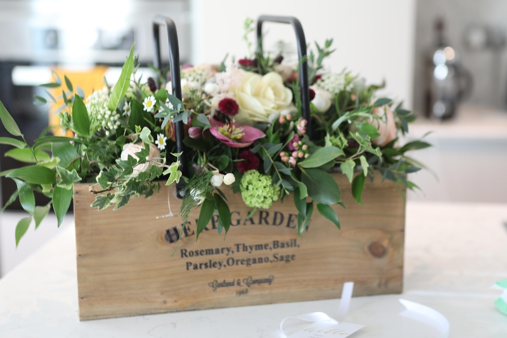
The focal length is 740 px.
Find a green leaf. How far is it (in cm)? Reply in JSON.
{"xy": [122, 82], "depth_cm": 67.0}
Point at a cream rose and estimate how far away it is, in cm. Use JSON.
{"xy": [260, 97], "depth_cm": 72.0}
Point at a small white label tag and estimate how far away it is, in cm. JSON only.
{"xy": [327, 330], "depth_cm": 67.2}
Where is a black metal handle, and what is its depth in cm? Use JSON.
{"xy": [173, 81], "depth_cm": 65.6}
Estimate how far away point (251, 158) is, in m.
0.680
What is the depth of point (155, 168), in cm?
64.1
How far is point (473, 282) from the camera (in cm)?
78.0
